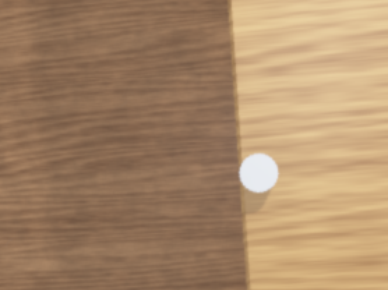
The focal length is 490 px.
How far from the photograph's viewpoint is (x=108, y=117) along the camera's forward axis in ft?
3.885

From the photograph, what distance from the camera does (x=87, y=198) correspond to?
46.29 inches

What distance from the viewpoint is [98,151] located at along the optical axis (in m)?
1.181

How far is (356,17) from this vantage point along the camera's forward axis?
26.2cm

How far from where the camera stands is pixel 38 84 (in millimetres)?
1210
